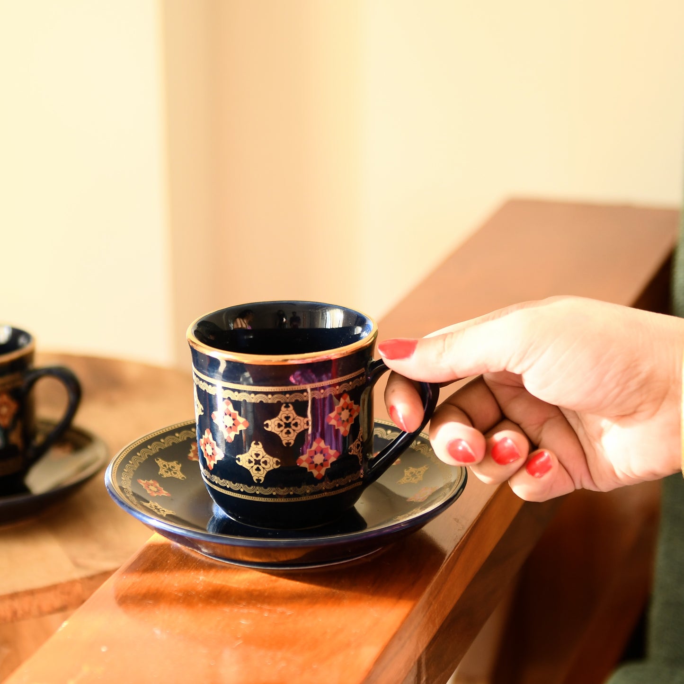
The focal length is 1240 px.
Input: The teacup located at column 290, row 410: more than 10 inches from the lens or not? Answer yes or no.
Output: Yes.
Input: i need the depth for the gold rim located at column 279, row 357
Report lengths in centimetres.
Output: 47.2 centimetres.
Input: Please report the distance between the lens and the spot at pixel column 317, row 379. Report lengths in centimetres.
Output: 48.1 centimetres.
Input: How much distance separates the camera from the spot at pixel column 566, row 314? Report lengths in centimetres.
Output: 54.5 centimetres.
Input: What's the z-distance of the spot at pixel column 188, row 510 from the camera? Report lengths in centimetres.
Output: 51.4 centimetres.
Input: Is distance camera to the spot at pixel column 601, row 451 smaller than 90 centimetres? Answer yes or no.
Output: Yes.
